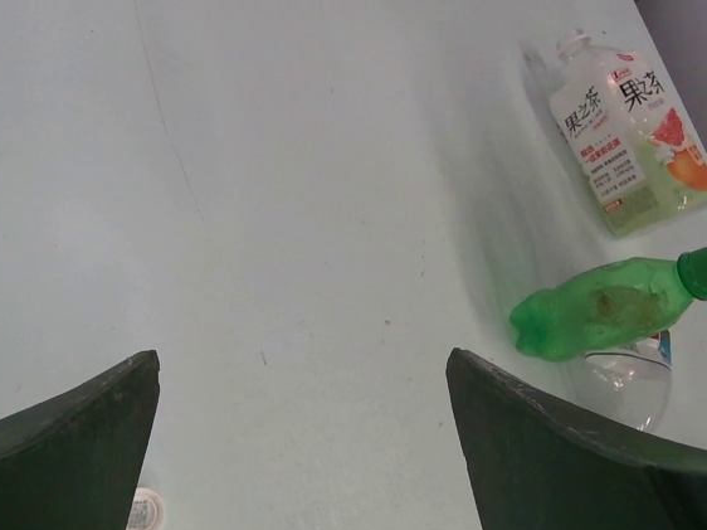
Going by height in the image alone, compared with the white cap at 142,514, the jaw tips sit higher.
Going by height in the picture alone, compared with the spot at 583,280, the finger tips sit lower.
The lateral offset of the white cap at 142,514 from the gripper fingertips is 10 centimetres to the left.
